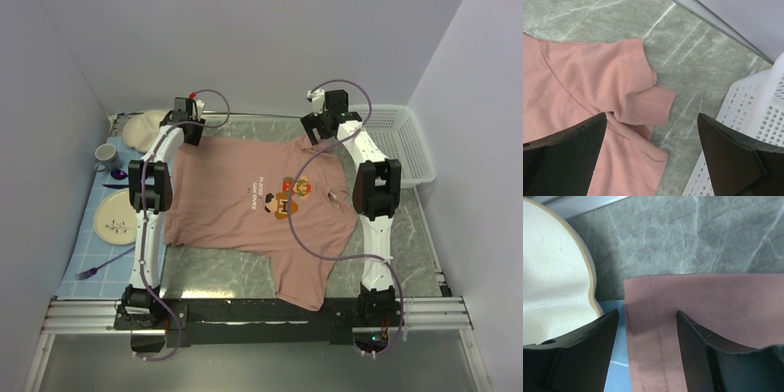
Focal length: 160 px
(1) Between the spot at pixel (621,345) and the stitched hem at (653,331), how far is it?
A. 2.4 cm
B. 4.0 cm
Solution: B
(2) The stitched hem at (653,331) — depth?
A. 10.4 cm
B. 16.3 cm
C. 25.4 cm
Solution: B
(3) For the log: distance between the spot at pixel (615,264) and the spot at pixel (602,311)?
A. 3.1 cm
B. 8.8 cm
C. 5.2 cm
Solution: C
